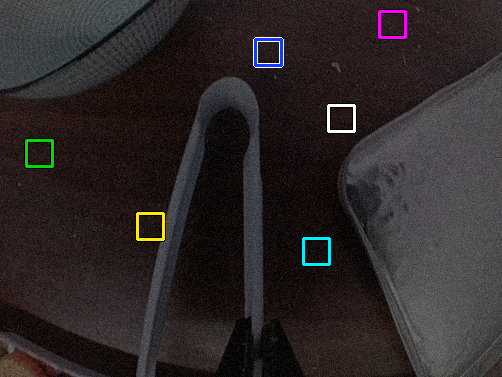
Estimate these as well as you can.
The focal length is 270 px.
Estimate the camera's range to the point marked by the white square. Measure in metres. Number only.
0.118

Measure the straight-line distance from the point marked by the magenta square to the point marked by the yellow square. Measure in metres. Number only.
0.171

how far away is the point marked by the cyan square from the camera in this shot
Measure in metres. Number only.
0.114

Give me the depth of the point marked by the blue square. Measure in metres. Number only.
0.118

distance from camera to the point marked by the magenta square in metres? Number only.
0.123

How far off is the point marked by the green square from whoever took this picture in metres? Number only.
0.110

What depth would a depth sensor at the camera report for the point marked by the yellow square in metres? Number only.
0.111

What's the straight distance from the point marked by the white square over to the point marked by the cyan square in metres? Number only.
0.062

